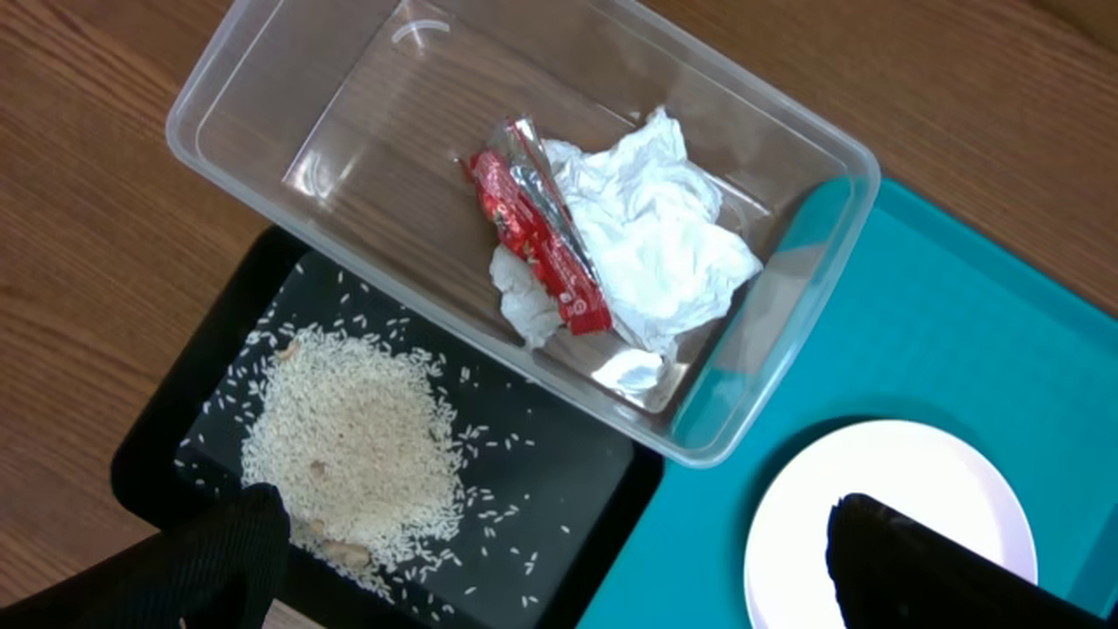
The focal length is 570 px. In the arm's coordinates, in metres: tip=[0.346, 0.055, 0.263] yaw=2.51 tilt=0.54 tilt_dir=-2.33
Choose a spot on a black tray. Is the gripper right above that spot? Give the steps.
Black tray: at (587, 474)
Going straight down, the gripper lands at: (527, 401)
Error right in the image ≈ 0.039 m
Error up in the image ≈ -0.045 m
Image right, in the arm's axes = (cos(yaw), sin(yaw)) = (cos(2.51), sin(2.51)) = (-0.807, 0.590)
Image up, in the arm's axes = (-sin(yaw), cos(yaw)) = (-0.590, -0.807)
Move = error right · image right + error up · image up = 0.039 · (-0.807, 0.590) + (-0.045) · (-0.590, -0.807) = (-0.005, 0.059) m
New position = tip + move = (0.346, 0.055) + (-0.005, 0.059) = (0.341, 0.114) m
Length of the move = √((-0.005)² + 0.059²) = 0.059 m
Lined up (within 0.02 m)? 0.059 ≥ 0.02, so no
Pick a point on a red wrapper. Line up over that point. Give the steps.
Red wrapper: at (510, 168)
Going straight down, the gripper lands at: (527, 401)
Error right in the image ≈ -0.012 m
Error up in the image ≈ 0.135 m
Image right, in the arm's axes = (cos(yaw), sin(yaw)) = (cos(2.51), sin(2.51)) = (-0.807, 0.590)
Image up, in the arm's axes = (-sin(yaw), cos(yaw)) = (-0.590, -0.807)
Move = error right · image right + error up · image up = -0.012 · (-0.807, 0.590) + 0.135 · (-0.590, -0.807) = (-0.070, -0.116) m
New position = tip + move = (0.346, 0.055) + (-0.070, -0.116) = (0.276, -0.061) m
Length of the move = √((-0.070)² + (-0.116)²) = 0.135 m
Lined up before the move (within 0.02 m)? 0.135 ≥ 0.02, so no
